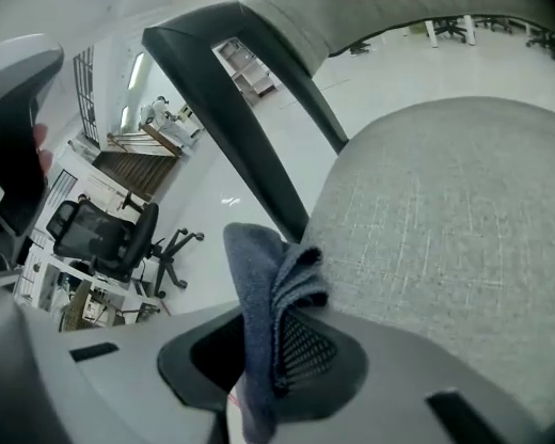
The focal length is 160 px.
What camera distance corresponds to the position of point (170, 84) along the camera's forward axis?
2.717 m

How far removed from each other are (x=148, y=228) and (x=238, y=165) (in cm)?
108.8

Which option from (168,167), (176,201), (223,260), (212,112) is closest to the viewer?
(212,112)

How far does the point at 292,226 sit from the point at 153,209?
1152 mm

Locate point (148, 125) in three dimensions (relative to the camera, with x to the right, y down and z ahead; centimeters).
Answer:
(-287.4, -221.1, 267.3)

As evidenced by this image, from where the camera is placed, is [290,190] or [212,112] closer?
[212,112]

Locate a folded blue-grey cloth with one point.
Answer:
(258, 285)

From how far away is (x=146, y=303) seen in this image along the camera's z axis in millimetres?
1068

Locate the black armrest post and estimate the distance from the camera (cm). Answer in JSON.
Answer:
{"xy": [241, 135], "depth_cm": 10.4}

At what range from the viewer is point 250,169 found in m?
0.116

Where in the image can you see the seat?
[455,232]

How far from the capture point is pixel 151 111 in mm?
2279

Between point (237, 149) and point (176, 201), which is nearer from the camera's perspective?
point (237, 149)

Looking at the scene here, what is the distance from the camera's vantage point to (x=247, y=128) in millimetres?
104

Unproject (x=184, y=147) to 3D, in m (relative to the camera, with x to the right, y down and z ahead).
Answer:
(-2.167, -1.754, 3.218)

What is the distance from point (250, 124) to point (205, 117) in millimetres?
32

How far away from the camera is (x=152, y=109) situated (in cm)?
228.0

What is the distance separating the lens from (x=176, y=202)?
1.856 metres

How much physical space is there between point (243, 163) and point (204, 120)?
42mm

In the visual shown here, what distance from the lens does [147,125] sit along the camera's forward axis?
8.710 feet
